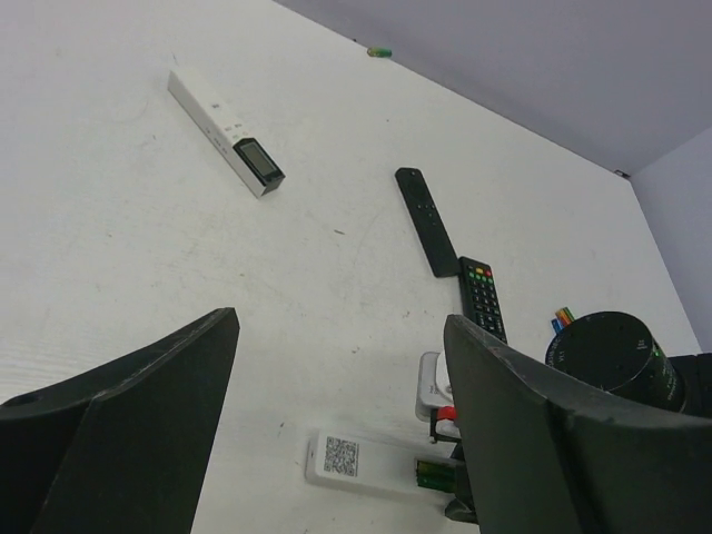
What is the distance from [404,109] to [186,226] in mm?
384

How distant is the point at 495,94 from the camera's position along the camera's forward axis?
774 millimetres

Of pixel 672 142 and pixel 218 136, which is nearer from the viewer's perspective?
pixel 218 136

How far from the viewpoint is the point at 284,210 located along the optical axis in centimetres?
44.5

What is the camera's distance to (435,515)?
379 millimetres

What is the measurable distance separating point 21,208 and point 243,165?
0.180 metres

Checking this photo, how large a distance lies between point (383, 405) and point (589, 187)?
2.136 feet

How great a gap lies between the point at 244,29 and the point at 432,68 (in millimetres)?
331

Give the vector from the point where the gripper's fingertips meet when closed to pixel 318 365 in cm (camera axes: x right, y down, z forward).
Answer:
(-2.6, 6.6, 23.9)

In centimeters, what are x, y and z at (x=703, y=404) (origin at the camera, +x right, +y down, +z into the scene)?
(17.7, 6.7, 21.8)

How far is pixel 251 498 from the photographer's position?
31.6cm

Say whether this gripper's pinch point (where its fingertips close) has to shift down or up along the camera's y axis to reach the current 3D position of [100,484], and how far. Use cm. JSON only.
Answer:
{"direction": "down", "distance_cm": 1.8}

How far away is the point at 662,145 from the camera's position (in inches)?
34.69

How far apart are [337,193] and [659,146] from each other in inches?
30.39

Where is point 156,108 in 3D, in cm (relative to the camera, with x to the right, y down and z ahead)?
(-19.3, -16.0, 42.3)

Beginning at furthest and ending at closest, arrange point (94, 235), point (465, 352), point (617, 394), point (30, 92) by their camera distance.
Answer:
point (30, 92)
point (94, 235)
point (617, 394)
point (465, 352)

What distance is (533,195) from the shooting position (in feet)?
2.308

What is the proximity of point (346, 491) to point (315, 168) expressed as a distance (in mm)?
328

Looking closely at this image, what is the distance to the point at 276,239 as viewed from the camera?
0.425m

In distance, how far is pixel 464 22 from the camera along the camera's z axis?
659 mm

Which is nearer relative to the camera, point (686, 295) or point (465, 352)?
point (465, 352)

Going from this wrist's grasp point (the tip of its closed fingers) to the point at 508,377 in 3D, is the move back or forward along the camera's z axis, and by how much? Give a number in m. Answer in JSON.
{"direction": "back", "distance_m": 0.058}

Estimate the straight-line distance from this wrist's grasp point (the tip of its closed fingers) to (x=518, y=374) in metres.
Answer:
0.070

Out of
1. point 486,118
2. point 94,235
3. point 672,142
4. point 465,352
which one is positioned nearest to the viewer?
point 465,352

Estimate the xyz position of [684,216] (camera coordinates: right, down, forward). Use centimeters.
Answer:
(65.6, -11.0, 85.6)

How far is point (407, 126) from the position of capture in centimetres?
61.6

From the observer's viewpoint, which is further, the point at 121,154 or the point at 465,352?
the point at 121,154
